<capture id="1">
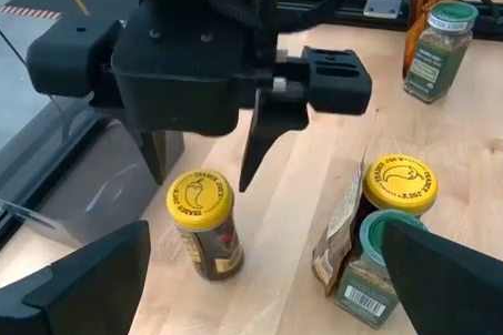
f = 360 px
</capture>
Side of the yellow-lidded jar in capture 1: right.
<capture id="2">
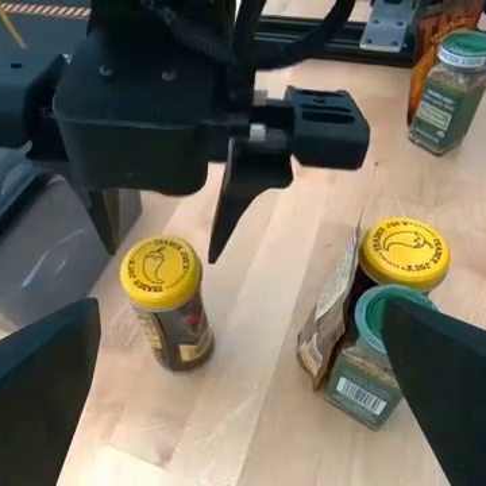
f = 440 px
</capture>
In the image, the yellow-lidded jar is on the right.
